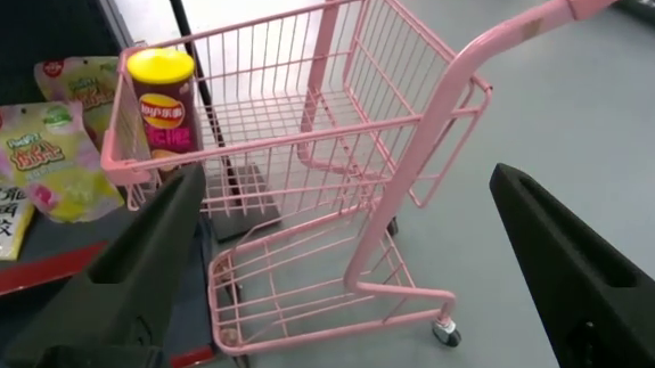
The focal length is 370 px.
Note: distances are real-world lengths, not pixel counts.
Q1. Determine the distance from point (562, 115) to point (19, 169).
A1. 1.846 m.

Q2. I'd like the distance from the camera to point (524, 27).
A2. 0.370 m.

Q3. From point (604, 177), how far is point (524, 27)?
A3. 1.327 m.

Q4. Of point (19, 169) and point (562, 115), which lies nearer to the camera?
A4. Point (19, 169).

